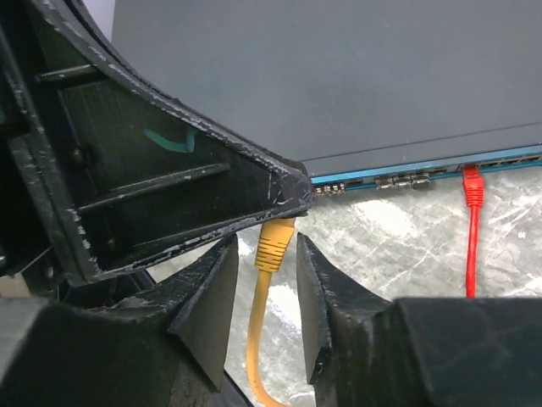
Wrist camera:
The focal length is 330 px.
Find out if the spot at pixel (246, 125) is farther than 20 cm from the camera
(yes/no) Yes
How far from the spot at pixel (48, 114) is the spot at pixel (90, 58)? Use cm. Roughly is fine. 2 cm
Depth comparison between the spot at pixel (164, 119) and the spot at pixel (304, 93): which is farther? The spot at pixel (304, 93)
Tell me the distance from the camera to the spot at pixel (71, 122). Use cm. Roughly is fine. 11 cm
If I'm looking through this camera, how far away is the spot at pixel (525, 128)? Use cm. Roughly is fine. 23 cm
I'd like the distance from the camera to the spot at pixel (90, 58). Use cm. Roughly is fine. 9 cm
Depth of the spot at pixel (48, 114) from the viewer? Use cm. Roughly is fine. 10 cm
